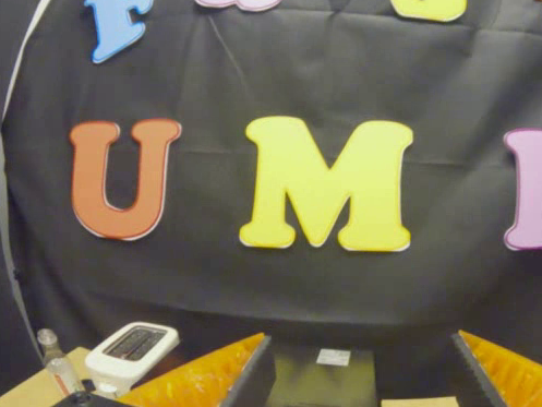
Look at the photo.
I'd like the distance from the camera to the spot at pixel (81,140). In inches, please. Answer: approximately 31.2 inches
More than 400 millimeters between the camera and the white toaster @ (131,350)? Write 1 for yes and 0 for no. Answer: 1
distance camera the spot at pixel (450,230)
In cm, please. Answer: approximately 63.8 centimeters
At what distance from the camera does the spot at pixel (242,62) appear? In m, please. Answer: approximately 0.736 meters
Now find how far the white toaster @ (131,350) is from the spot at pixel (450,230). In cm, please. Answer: approximately 68.7 centimeters
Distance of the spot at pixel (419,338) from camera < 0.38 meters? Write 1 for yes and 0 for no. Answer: 0
